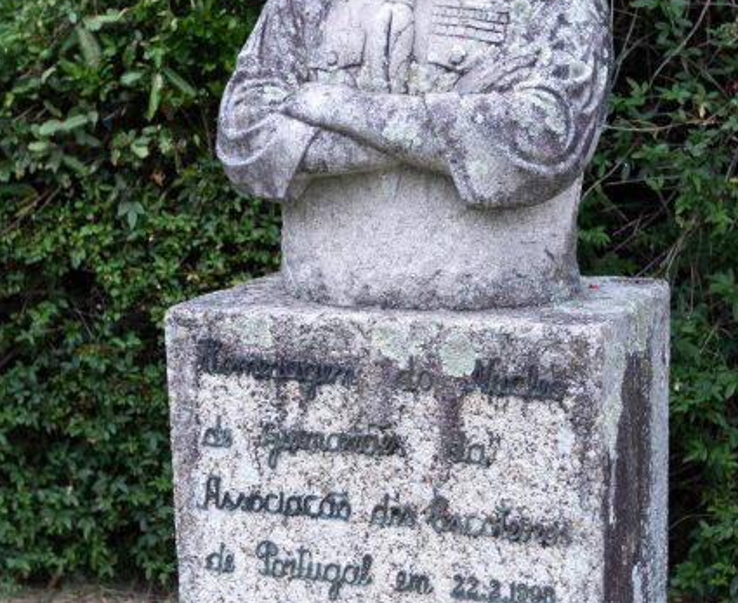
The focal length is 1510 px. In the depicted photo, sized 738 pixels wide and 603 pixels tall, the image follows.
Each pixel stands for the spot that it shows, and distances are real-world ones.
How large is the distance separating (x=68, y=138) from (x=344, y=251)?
224cm

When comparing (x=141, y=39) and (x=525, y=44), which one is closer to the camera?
(x=525, y=44)

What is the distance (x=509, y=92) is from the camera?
287 cm

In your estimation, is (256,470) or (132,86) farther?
(132,86)

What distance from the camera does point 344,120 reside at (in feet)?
9.42

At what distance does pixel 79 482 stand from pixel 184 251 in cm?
93

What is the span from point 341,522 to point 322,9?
1.05 meters

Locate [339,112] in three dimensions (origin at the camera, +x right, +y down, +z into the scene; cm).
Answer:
(-6, -36, 288)

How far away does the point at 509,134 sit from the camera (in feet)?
9.21

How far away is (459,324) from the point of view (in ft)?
9.43

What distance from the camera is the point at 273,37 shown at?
313cm

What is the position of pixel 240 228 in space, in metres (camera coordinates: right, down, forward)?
(-0.41, -0.24, 4.90)

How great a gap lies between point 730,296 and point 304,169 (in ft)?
6.95

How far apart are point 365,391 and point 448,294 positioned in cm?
25

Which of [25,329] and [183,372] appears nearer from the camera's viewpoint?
[183,372]

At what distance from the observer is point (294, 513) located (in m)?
3.06

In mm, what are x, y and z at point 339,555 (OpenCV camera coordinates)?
(-58, 507, 3033)

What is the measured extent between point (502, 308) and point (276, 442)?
528mm

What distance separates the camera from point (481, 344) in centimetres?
286

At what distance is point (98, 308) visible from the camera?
5152 mm

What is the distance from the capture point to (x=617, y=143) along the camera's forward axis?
15.3ft
